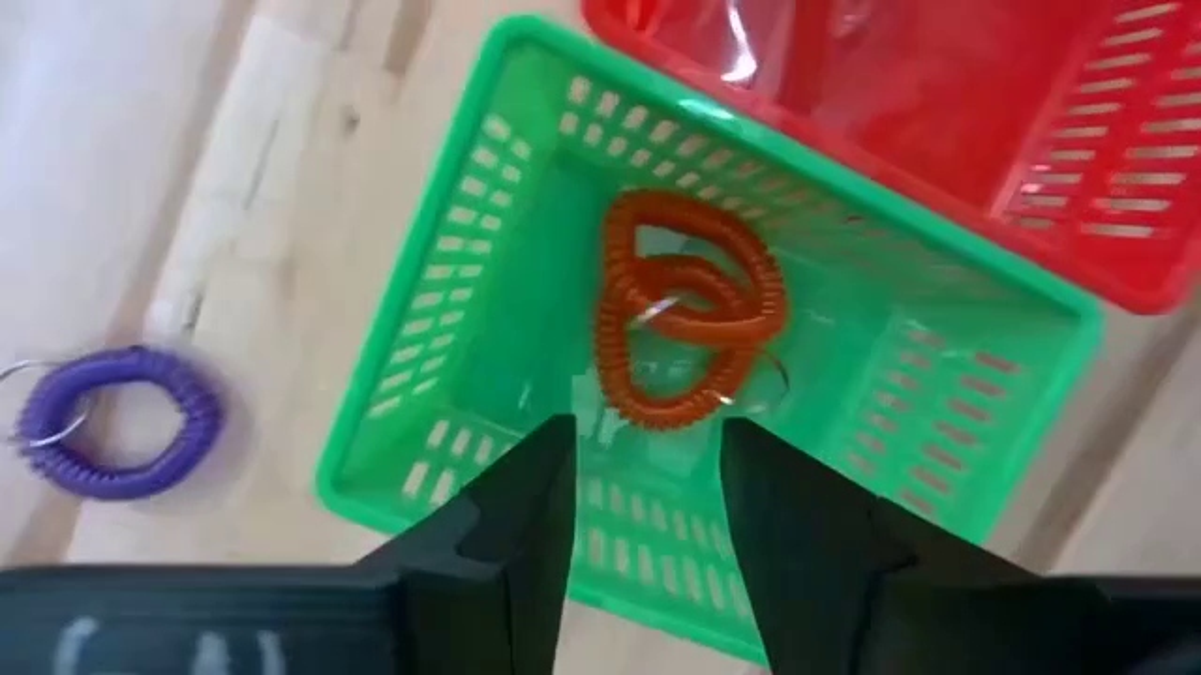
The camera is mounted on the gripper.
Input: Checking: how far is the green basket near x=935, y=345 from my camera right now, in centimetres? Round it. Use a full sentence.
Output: The green basket near x=935, y=345 lies at roughly 18 centimetres from the camera.
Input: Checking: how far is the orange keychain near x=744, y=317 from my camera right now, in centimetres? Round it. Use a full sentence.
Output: The orange keychain near x=744, y=317 lies at roughly 17 centimetres from the camera.
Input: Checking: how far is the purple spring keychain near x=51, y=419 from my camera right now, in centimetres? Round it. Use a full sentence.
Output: The purple spring keychain near x=51, y=419 lies at roughly 17 centimetres from the camera.
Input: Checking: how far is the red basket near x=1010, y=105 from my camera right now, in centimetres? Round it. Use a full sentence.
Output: The red basket near x=1010, y=105 lies at roughly 18 centimetres from the camera.
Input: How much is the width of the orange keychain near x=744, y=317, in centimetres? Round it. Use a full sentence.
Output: The orange keychain near x=744, y=317 measures 5 centimetres across.
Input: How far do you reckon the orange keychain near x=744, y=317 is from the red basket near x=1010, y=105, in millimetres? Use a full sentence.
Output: The real-world distance between the orange keychain near x=744, y=317 and the red basket near x=1010, y=105 is approximately 106 millimetres.
